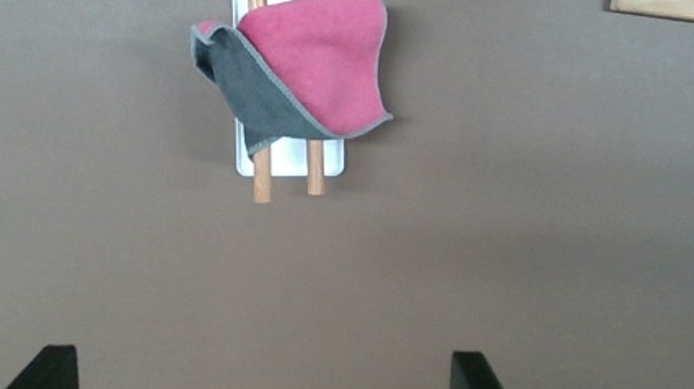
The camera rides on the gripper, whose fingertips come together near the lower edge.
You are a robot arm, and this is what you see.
The alignment correction needed for the cloth at [295, 67] in the gripper frame is 0.1 cm to the right and 9.5 cm up.
The axial distance from the jaws to the cloth at [295, 67] is 34.4 cm.
